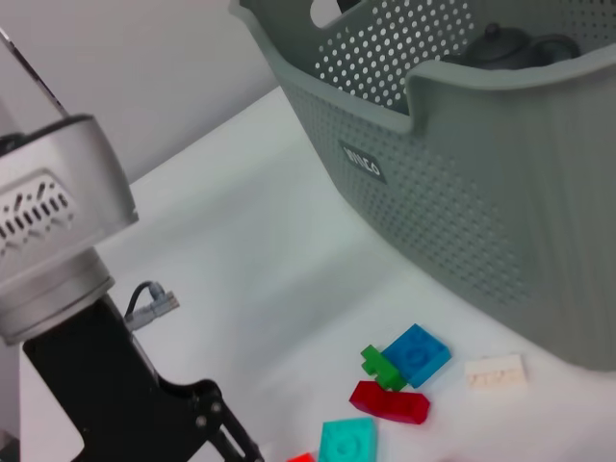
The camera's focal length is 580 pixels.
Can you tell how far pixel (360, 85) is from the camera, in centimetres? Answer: Around 53.3 centimetres
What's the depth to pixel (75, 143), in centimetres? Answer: Around 25.2 centimetres
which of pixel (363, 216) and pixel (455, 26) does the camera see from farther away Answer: Pixel (455, 26)
